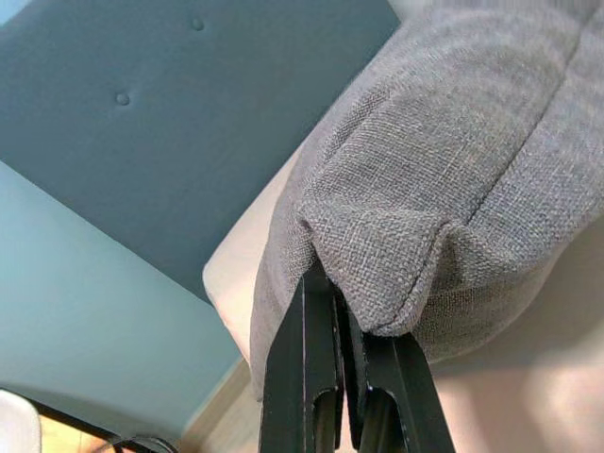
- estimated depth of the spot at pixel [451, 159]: 9.5 cm
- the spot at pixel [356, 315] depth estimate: 7.4 cm
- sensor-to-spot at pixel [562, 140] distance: 10.0 cm
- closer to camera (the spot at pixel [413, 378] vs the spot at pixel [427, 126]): the spot at pixel [413, 378]
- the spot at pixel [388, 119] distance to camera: 10.5 cm
